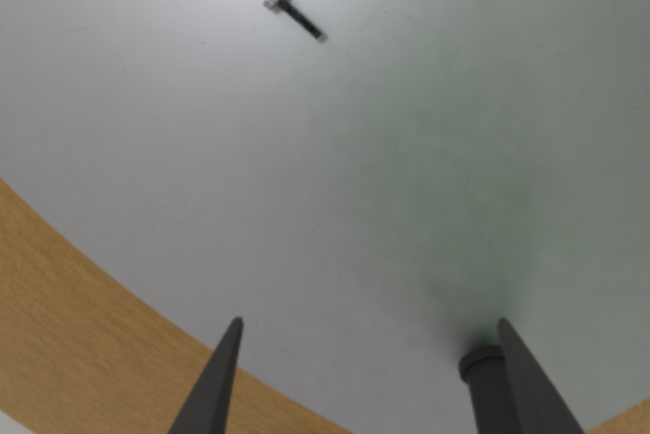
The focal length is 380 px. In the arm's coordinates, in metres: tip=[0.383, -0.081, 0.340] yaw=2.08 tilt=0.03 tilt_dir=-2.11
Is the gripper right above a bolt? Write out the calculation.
Bolt: at (290, 11)
Where the gripper would land: (358, 91)
Offset right in the picture ~ -0.060 m
Offset up in the picture ~ 0.079 m
Picture right, in the arm's axes = (cos(yaw), sin(yaw)) = (cos(2.08), sin(2.08)) = (-0.487, 0.873)
Picture up, in the arm's axes = (-sin(yaw), cos(yaw)) = (-0.873, -0.487)
Move = offset right * picture right + offset up * picture up = -0.060 * (-0.487, 0.873) + 0.079 * (-0.873, -0.487) = (-0.040, -0.091) m
Goal = tip + move = (0.383, -0.081) + (-0.040, -0.091) = (0.343, -0.172) m
Length of the move = sqrt((-0.040)**2 + (-0.091)**2) = 0.099 m
Lined up (within 0.02 m)? 0.099 >= 0.02, so no
